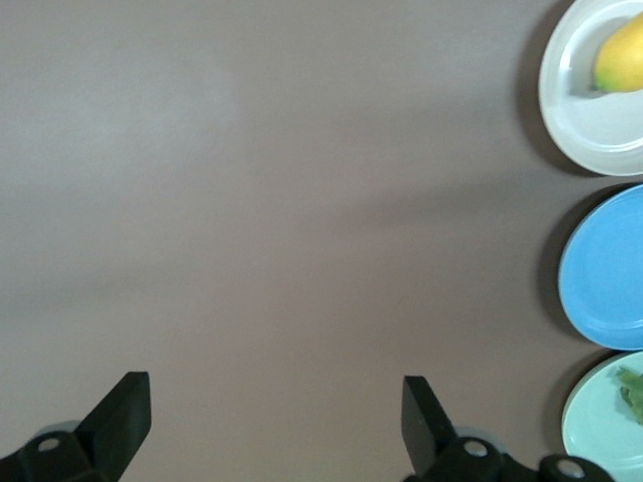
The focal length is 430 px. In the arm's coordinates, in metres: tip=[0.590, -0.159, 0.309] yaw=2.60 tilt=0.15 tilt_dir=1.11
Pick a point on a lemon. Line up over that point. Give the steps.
Lemon: pixel (629, 53)
Spot straight below the gripper: (290, 224)
Error right in the picture ≈ 0.307 m
Error up in the picture ≈ 0.160 m
Picture right, in the arm's axes = (cos(yaw), sin(yaw)) = (cos(2.60), sin(2.60)) = (-0.857, 0.516)
Picture up, in the arm's axes = (-sin(yaw), cos(yaw)) = (-0.516, -0.857)
Move = error right × picture right + error up × picture up = 0.307 × (-0.857, 0.516) + 0.160 × (-0.516, -0.857) = (-0.346, 0.021) m
New position = tip + move = (0.590, -0.159) + (-0.346, 0.021) = (0.244, -0.138) m
Distance to move = √((-0.346)² + 0.021²) = 0.347 m
Lined up already (within 0.02 m)? 0.347 ≥ 0.02, so no
